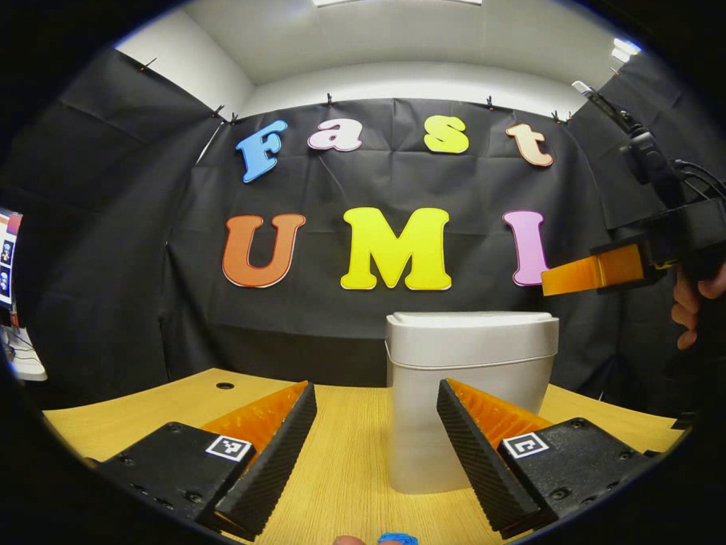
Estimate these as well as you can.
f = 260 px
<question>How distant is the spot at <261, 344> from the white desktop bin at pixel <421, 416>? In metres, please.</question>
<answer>0.609m</answer>
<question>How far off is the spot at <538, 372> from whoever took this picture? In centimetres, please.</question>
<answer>18.8cm</answer>
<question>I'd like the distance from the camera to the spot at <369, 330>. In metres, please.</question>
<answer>0.689m</answer>
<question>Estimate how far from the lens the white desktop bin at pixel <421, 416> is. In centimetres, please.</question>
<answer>19.7cm</answer>
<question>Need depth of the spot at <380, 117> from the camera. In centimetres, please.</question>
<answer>87.7cm</answer>
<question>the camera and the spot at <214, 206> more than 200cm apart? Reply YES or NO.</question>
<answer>NO</answer>
